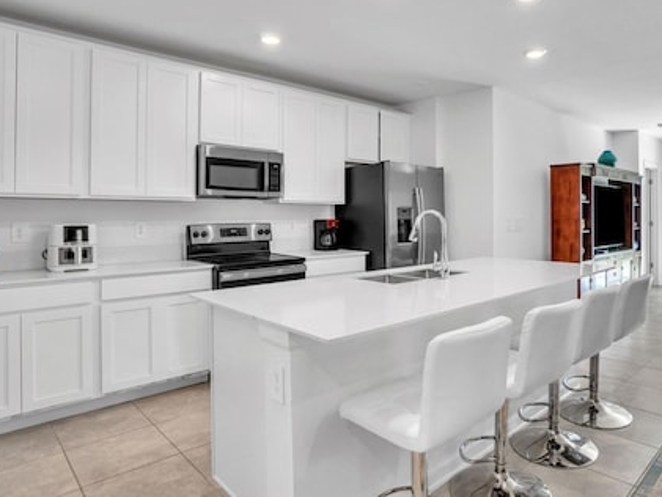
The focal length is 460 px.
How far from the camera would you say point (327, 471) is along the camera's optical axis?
1875 mm

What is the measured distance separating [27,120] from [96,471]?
7.07ft

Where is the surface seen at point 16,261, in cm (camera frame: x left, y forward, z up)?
(212, 354, -7)

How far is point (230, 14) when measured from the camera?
3.08 m

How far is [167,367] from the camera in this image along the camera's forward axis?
356 cm

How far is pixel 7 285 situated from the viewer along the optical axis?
298 centimetres

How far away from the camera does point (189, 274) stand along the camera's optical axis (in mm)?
3608

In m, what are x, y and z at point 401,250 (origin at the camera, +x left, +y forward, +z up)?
(-0.72, 4.59, -0.01)

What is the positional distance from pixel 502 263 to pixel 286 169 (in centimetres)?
215

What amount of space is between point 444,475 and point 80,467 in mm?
1874

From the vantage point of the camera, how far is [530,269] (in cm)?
295

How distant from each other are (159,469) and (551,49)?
12.6ft

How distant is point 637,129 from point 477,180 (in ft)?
12.7

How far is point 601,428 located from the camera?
2.70 metres

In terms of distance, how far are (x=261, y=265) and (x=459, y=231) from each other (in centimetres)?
228

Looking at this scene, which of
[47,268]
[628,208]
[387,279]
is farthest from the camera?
[628,208]

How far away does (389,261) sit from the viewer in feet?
14.8

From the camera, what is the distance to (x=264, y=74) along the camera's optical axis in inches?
176

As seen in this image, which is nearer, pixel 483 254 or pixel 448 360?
pixel 448 360

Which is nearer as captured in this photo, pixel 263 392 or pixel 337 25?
pixel 263 392

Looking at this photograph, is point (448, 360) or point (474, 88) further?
point (474, 88)

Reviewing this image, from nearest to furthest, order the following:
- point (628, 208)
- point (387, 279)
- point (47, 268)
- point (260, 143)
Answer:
1. point (387, 279)
2. point (47, 268)
3. point (260, 143)
4. point (628, 208)

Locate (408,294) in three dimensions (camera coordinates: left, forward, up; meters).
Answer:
(-0.37, 2.17, -0.21)
